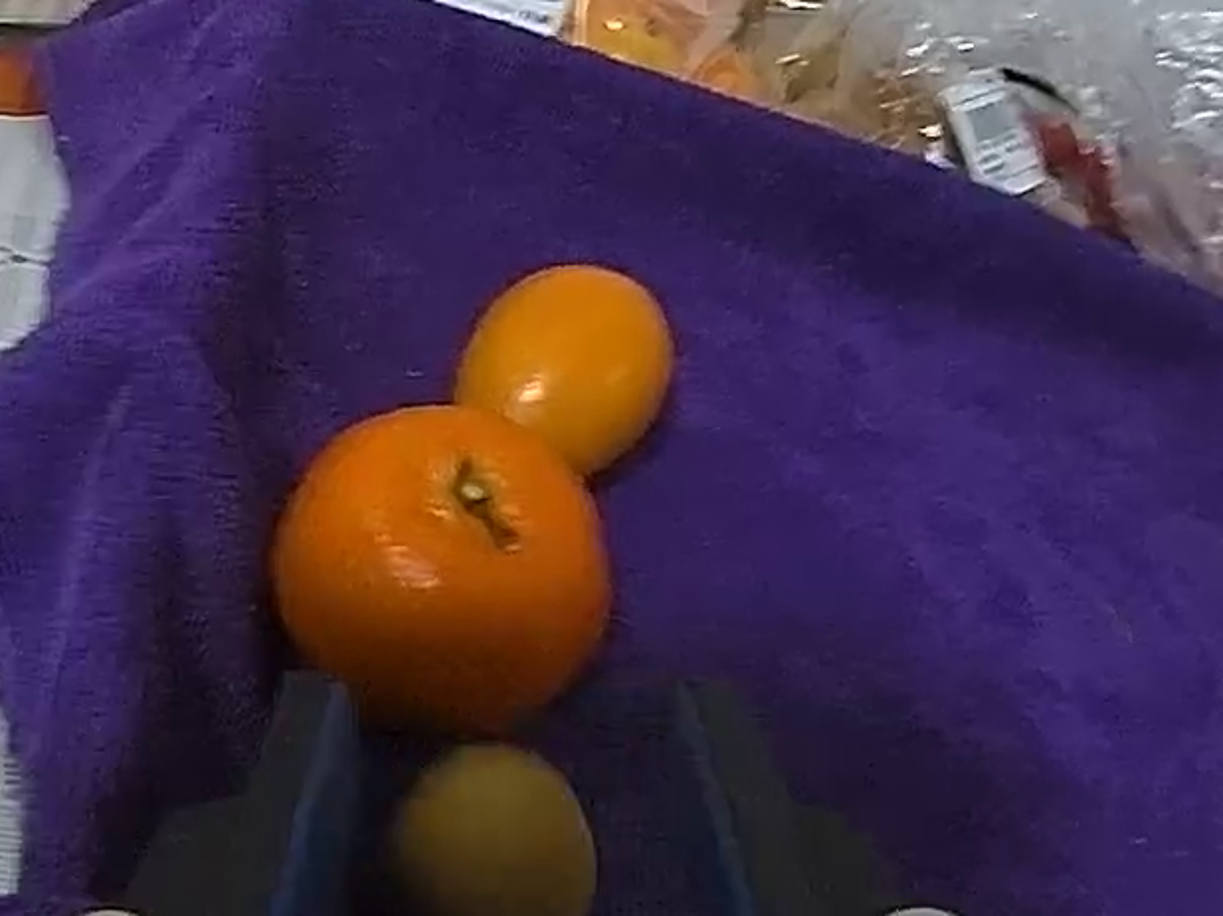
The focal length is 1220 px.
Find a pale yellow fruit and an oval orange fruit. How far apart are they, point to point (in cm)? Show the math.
Pale yellow fruit: pixel (489, 851), depth ≈ 12.9 cm
Oval orange fruit: pixel (564, 365), depth ≈ 18.6 cm
Gap across the image ≈ 5.6 cm
Depth gap = 18.6 − 12.9 = 5.7 cm
Distance = √(gap across the image² + depth gap²) = √(5.6² + 5.7²) = 8.0 cm
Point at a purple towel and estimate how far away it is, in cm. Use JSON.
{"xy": [929, 370], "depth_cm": 27.0}
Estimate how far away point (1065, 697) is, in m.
0.207
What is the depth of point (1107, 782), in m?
0.195
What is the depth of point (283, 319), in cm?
18.7
